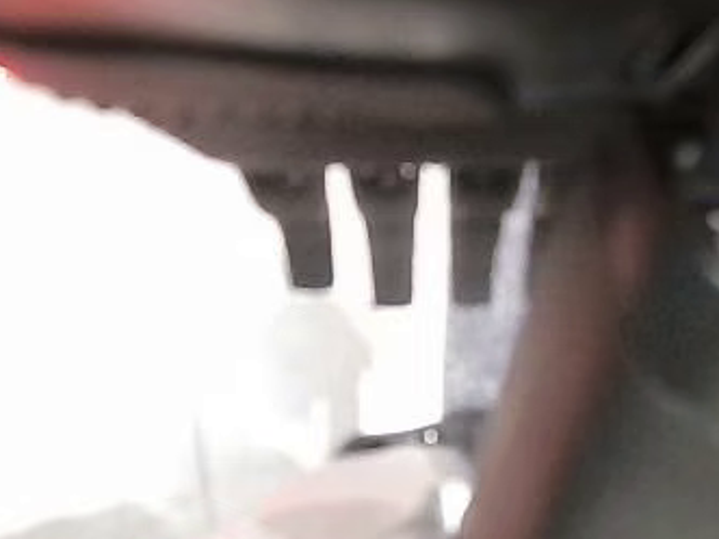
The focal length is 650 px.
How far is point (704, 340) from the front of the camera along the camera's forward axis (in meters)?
0.066

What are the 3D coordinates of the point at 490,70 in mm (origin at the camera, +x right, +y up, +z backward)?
(13, 19, -66)

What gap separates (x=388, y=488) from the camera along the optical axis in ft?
0.786

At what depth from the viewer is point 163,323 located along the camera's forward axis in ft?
1.790

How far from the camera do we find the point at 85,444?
0.526m

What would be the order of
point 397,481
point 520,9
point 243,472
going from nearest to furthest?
point 520,9
point 397,481
point 243,472

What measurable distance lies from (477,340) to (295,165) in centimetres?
43.8

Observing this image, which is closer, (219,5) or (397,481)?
(219,5)

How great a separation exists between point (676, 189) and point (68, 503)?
55.0 cm

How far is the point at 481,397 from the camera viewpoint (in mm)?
499

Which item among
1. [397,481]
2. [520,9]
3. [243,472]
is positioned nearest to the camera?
[520,9]

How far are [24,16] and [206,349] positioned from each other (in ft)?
1.584

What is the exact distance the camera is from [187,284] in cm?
55.1

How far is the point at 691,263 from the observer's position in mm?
65

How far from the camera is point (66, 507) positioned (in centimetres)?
51.5

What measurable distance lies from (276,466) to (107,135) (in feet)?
1.009

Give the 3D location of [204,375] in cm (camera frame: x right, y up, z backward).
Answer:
(-12.1, -8.6, -53.2)

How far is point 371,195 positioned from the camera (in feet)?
0.414

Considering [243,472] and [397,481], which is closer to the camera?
[397,481]

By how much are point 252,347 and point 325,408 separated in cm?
7.6

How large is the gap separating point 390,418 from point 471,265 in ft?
1.223

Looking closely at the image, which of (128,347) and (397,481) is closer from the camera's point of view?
(397,481)

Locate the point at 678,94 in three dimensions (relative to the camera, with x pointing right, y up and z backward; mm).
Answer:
(32, 17, -65)
